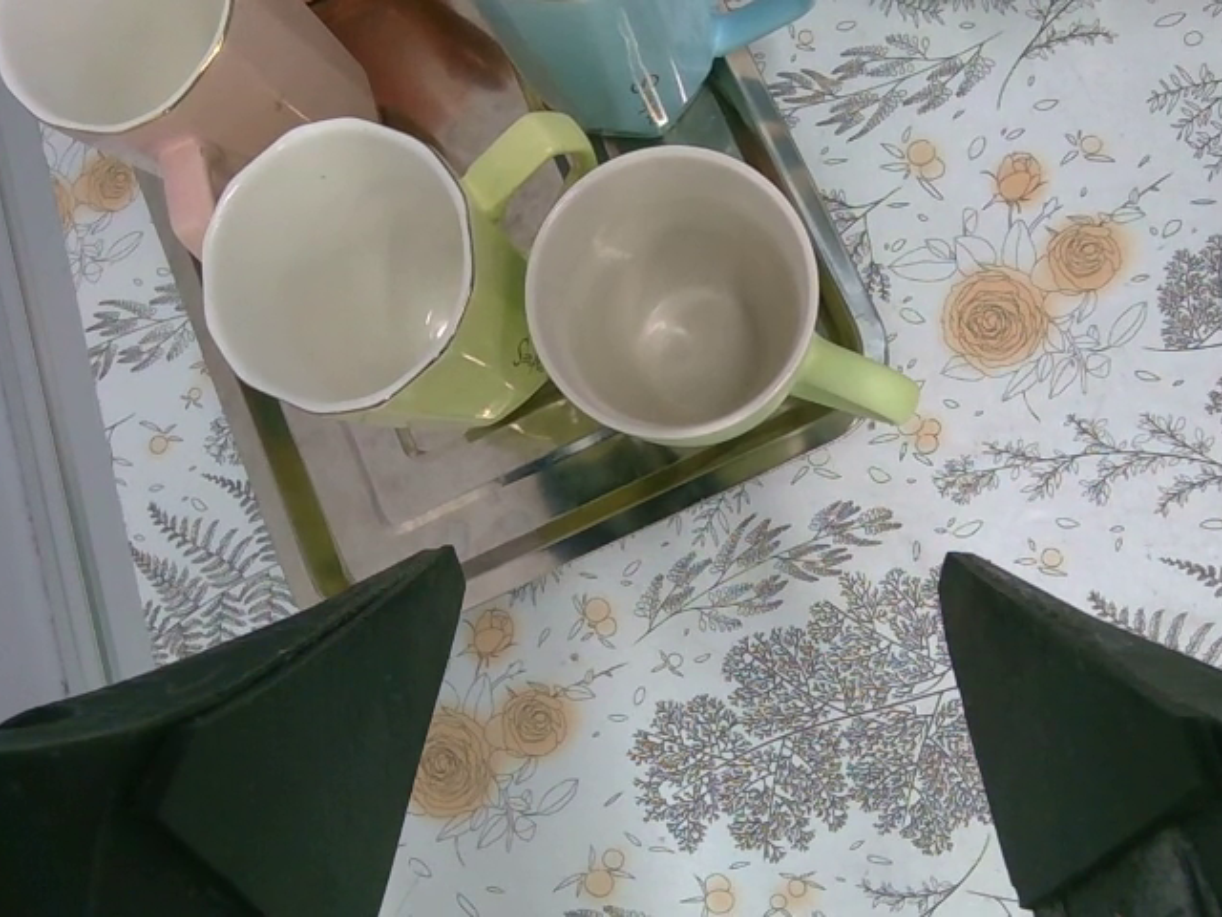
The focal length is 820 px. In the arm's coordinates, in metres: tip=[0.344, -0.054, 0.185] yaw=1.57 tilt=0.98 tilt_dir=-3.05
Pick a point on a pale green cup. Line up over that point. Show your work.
Pale green cup: at (673, 262)
Going straight down, the gripper lands at: (760, 560)
Offset right in the picture ~ -0.029 m
Offset up in the picture ~ 0.108 m
Picture right, in the arm's axes = (cos(yaw), sin(yaw)) = (cos(1.57), sin(1.57)) = (0.001, 1.000)
Picture up, in the arm's axes = (-sin(yaw), cos(yaw)) = (-1.000, 0.001)
Move = offset right * picture right + offset up * picture up = -0.029 * (0.001, 1.000) + 0.108 * (-1.000, 0.001) = (-0.108, -0.029) m
Target = tip + move = (0.344, -0.054) + (-0.108, -0.029) = (0.236, -0.083) m
Distance to move = sqrt((-0.108)**2 + (-0.029)**2) = 0.112 m
Already lined up (within 0.02 m)? 0.112 >= 0.02, so no
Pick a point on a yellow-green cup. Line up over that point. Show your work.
Yellow-green cup: at (363, 266)
Going straight down, the gripper lands at: (760, 560)
Offset right in the picture ~ -0.137 m
Offset up in the picture ~ 0.104 m
Picture right, in the arm's axes = (cos(yaw), sin(yaw)) = (cos(1.57), sin(1.57)) = (0.001, 1.000)
Picture up, in the arm's axes = (-sin(yaw), cos(yaw)) = (-1.000, 0.001)
Move = offset right * picture right + offset up * picture up = -0.137 * (0.001, 1.000) + 0.104 * (-1.000, 0.001) = (-0.104, -0.137) m
Target = tip + move = (0.344, -0.054) + (-0.104, -0.137) = (0.240, -0.191) m
Distance to move = sqrt((-0.104)**2 + (-0.137)**2) = 0.172 m
Already lined up (within 0.02 m)? 0.172 >= 0.02, so no
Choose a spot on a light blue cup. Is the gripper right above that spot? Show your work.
Light blue cup: at (611, 56)
Going straight down, the gripper lands at: (760, 560)
Offset right in the picture ~ -0.040 m
Offset up in the picture ~ 0.158 m
Picture right, in the arm's axes = (cos(yaw), sin(yaw)) = (cos(1.57), sin(1.57)) = (0.001, 1.000)
Picture up, in the arm's axes = (-sin(yaw), cos(yaw)) = (-1.000, 0.001)
Move = offset right * picture right + offset up * picture up = -0.040 * (0.001, 1.000) + 0.158 * (-1.000, 0.001) = (-0.158, -0.040) m
Target = tip + move = (0.344, -0.054) + (-0.158, -0.040) = (0.186, -0.094) m
Distance to move = sqrt((-0.158)**2 + (-0.040)**2) = 0.163 m
Lined up (within 0.02 m)? 0.163 >= 0.02, so no
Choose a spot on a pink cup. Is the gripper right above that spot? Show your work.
Pink cup: at (105, 58)
Going straight down, the gripper lands at: (760, 560)
Offset right in the picture ~ -0.205 m
Offset up in the picture ~ 0.162 m
Picture right, in the arm's axes = (cos(yaw), sin(yaw)) = (cos(1.57), sin(1.57)) = (0.001, 1.000)
Picture up, in the arm's axes = (-sin(yaw), cos(yaw)) = (-1.000, 0.001)
Move = offset right * picture right + offset up * picture up = -0.205 * (0.001, 1.000) + 0.162 * (-1.000, 0.001) = (-0.162, -0.205) m
Target = tip + move = (0.344, -0.054) + (-0.162, -0.205) = (0.182, -0.259) m
Distance to move = sqrt((-0.162)**2 + (-0.205)**2) = 0.261 m
Lined up (within 0.02 m)? 0.261 >= 0.02, so no
